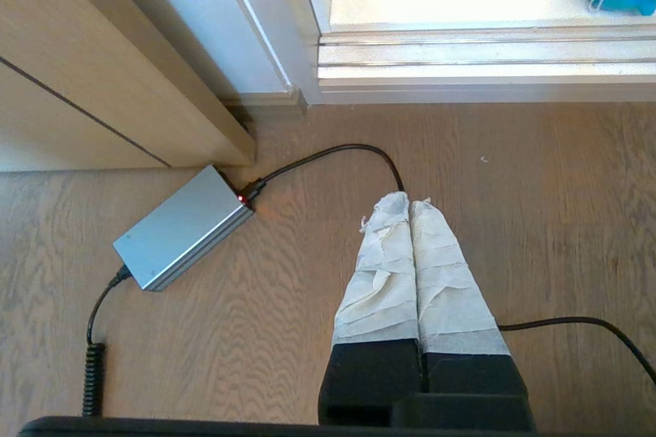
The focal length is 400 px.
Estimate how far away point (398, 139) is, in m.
0.739
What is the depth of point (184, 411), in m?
0.658
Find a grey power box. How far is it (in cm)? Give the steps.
Location: (203, 212)
Edge pixels: (130, 271), (233, 188)
Apparent span = √((233 − 130)² + (271 − 188)²) = 132 px
Real span ≈ 22.0 cm
Depth = focal length × real span ÷ apparent span = 400 × 22.0 ÷ 132 = 66.7 cm
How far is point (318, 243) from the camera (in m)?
0.706
